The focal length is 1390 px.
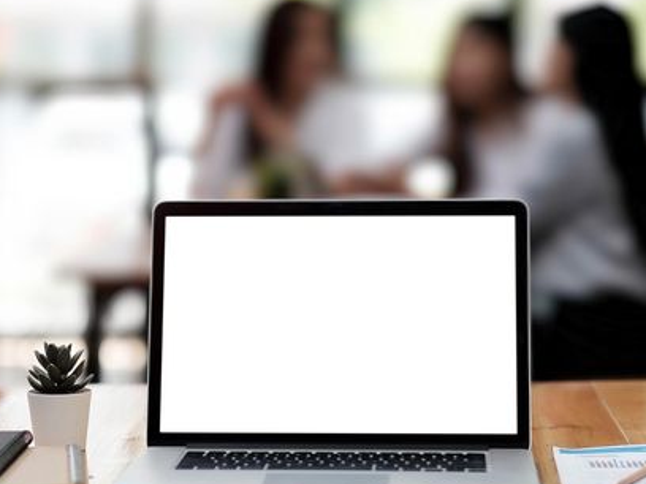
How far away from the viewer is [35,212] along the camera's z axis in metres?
5.17

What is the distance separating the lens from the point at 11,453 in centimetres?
132

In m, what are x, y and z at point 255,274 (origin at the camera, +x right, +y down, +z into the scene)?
(-0.07, 0.03, 1.42)

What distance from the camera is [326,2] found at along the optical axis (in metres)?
5.03

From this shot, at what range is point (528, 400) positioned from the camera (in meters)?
1.37

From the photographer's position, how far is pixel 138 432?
153 cm

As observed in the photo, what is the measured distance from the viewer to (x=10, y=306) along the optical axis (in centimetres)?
524

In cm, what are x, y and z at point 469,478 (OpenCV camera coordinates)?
(13, 21, 126)

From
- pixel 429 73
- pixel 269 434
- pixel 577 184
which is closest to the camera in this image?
pixel 269 434

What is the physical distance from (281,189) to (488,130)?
30.2 inches

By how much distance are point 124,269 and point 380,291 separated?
3190 millimetres

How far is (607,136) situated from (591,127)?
0.23 feet

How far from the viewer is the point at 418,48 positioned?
5.06 metres

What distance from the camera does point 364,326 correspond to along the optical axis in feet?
4.61

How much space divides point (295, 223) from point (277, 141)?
11.3 ft

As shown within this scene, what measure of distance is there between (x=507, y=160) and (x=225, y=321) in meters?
3.31

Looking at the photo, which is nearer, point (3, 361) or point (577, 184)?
point (577, 184)

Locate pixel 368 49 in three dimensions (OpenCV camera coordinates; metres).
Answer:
(0.16, -0.70, 5.03)

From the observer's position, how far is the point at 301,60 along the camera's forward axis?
16.3 ft

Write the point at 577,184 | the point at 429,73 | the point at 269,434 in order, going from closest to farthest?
the point at 269,434 < the point at 577,184 < the point at 429,73

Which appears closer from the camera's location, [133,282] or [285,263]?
[285,263]

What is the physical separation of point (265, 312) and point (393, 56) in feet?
12.2

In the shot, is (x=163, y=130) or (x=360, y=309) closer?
(x=360, y=309)
